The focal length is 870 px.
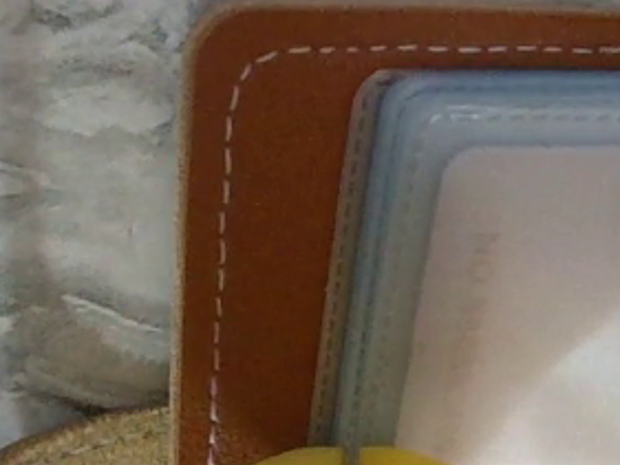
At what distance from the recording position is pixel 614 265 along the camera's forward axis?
0.086 metres

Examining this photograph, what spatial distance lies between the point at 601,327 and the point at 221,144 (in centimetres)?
4.4

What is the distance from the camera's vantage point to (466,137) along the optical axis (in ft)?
0.248

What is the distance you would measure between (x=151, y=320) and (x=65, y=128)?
0.85 inches

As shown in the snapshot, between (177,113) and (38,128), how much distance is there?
0.011 metres

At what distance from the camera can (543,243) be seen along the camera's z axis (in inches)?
3.26

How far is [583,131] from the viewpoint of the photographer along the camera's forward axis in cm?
7.8

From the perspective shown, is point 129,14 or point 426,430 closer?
point 129,14

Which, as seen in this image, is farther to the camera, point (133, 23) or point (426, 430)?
point (426, 430)

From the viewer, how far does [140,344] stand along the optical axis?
8.6cm

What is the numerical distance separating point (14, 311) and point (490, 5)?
5.2cm

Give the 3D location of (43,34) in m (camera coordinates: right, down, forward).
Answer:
(-0.021, -0.016, 0.068)

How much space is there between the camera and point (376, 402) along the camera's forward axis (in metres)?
0.088

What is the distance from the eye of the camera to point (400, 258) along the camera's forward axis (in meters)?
0.080

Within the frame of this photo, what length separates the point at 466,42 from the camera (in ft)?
0.248

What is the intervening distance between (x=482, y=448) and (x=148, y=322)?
0.126 ft

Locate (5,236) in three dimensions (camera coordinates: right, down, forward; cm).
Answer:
(-2.6, 0.0, 7.6)

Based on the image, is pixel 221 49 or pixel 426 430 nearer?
pixel 221 49

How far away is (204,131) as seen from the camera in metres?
0.073

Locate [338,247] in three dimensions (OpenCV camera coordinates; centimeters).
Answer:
(0.3, 0.1, 8.0)
